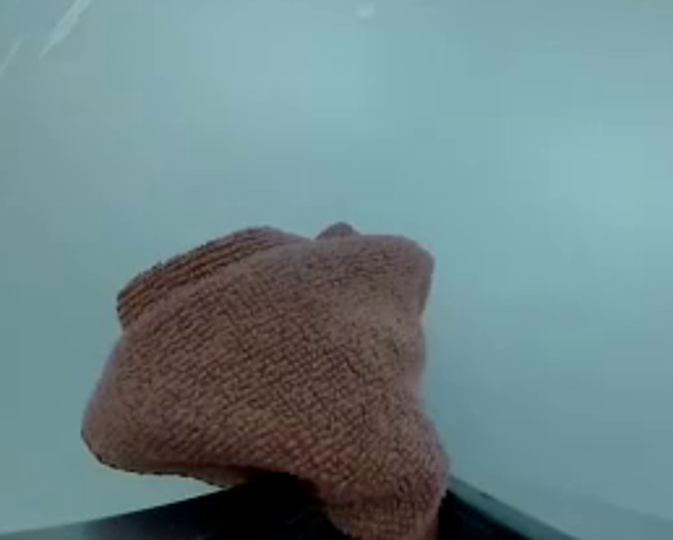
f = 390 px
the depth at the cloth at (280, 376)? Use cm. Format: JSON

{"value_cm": 7.4}

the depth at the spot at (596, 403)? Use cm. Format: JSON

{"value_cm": 11.0}

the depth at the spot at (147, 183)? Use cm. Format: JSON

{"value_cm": 16.5}

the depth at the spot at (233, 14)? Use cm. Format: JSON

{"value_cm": 17.5}

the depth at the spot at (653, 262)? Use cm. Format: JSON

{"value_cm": 11.2}

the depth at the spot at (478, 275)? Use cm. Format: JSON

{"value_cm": 12.7}

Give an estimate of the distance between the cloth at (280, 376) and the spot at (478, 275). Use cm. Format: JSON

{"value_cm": 8.1}

